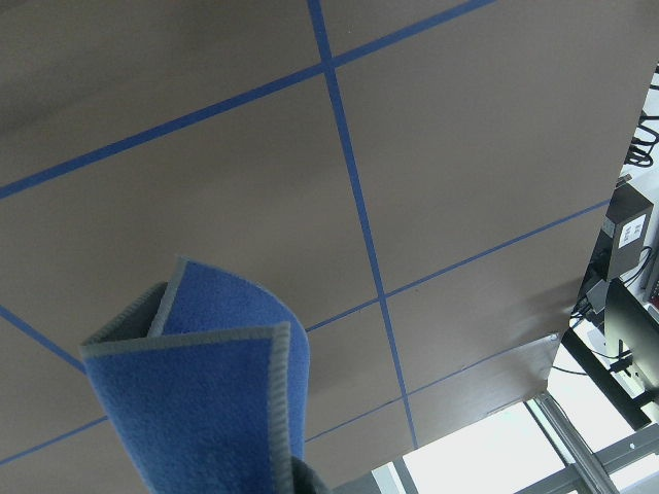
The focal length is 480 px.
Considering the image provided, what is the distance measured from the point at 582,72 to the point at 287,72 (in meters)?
0.35

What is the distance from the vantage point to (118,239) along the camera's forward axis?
1.592 ft

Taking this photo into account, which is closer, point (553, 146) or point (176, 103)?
point (176, 103)

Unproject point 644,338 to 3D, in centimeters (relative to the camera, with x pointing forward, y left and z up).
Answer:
(91.1, -60.0, -16.9)

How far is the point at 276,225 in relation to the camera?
1.801ft

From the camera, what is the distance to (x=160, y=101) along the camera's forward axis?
1.314 feet

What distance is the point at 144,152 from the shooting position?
42.8 centimetres

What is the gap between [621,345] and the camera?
1.04m

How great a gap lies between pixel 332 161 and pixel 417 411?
0.82 metres

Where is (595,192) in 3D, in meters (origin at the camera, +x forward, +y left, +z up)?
(0.737, -0.409, 0.088)

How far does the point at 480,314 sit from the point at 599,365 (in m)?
0.40

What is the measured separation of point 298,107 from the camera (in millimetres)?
450

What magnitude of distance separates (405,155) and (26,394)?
1.815 ft

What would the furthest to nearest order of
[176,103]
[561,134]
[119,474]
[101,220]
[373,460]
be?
1. [373,460]
2. [119,474]
3. [561,134]
4. [101,220]
5. [176,103]

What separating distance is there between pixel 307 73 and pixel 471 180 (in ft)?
0.92

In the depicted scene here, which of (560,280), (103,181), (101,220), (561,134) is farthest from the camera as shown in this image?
(560,280)

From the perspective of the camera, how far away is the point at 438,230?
0.66 metres

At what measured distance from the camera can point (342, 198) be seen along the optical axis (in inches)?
21.86

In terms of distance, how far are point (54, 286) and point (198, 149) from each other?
0.22m

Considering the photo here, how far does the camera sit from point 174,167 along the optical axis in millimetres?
450

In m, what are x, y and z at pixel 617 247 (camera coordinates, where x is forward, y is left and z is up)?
(0.971, -0.583, 0.005)

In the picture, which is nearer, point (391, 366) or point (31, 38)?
point (31, 38)

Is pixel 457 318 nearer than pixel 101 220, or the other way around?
pixel 101 220
